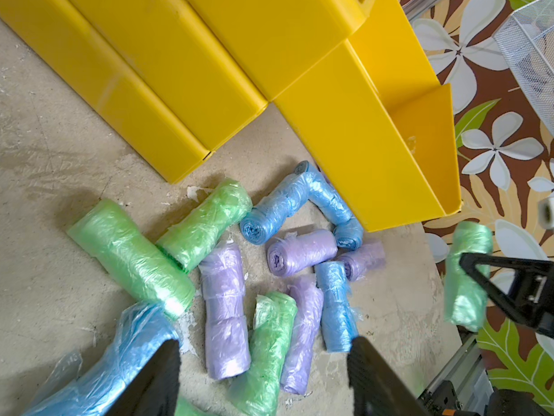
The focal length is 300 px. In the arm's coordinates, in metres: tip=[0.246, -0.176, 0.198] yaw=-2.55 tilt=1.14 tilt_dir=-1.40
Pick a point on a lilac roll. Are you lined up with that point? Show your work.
Lilac roll: pixel (223, 280)
Going straight down, the gripper lands at: (114, 361)
Error right in the picture ≈ 0.080 m
Error up in the picture ≈ 0.060 m
Picture right, in the arm's axes = (cos(yaw), sin(yaw)) = (cos(-2.55), sin(-2.55)) = (-0.830, -0.558)
Picture up, in the arm's axes = (-sin(yaw), cos(yaw)) = (0.558, -0.830)
Move = error right × picture right + error up × picture up = 0.080 × (-0.830, -0.558) + 0.060 × (0.558, -0.830) = (-0.033, -0.094) m
Goal = tip + move = (0.246, -0.176) + (-0.033, -0.094) = (0.213, -0.270) m
Distance to move = √((-0.033)² + (-0.094)²) = 0.100 m
Lined up (within 0.02 m)? 0.100 ≥ 0.02, so no
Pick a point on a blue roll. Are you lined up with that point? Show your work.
Blue roll: pixel (339, 328)
Going straight down, the gripper lands at: (114, 361)
Error right in the picture ≈ 0.247 m
Error up in the picture ≈ 0.033 m
Picture right, in the arm's axes = (cos(yaw), sin(yaw)) = (cos(-2.55), sin(-2.55)) = (-0.830, -0.558)
Picture up, in the arm's axes = (-sin(yaw), cos(yaw)) = (0.558, -0.830)
Move = error right × picture right + error up × picture up = 0.247 × (-0.830, -0.558) + 0.033 × (0.558, -0.830) = (-0.187, -0.165) m
Goal = tip + move = (0.246, -0.176) + (-0.187, -0.165) = (0.059, -0.341) m
Distance to move = √((-0.187)² + (-0.165)²) = 0.249 m
Lined up (within 0.02 m)? 0.249 ≥ 0.02, so no
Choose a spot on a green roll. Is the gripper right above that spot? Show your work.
Green roll: pixel (107, 233)
Going straight down, the gripper lands at: (114, 361)
Error right in the picture ≈ -0.023 m
Error up in the picture ≈ 0.077 m
Picture right, in the arm's axes = (cos(yaw), sin(yaw)) = (cos(-2.55), sin(-2.55)) = (-0.830, -0.558)
Picture up, in the arm's axes = (-sin(yaw), cos(yaw)) = (0.558, -0.830)
Move = error right × picture right + error up × picture up = -0.023 × (-0.830, -0.558) + 0.077 × (0.558, -0.830) = (0.062, -0.051) m
Goal = tip + move = (0.246, -0.176) + (0.062, -0.051) = (0.308, -0.227) m
Distance to move = √(0.062² + (-0.051)²) = 0.080 m
Lined up (within 0.02 m)? 0.080 ≥ 0.02, so no
